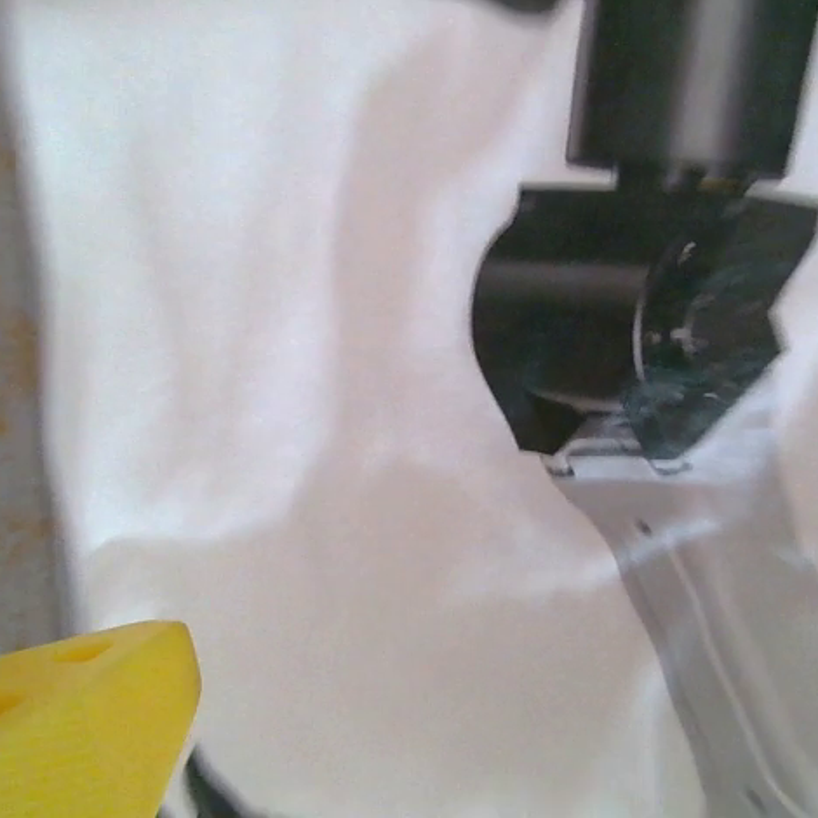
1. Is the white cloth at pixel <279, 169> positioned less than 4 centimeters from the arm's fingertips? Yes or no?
No.
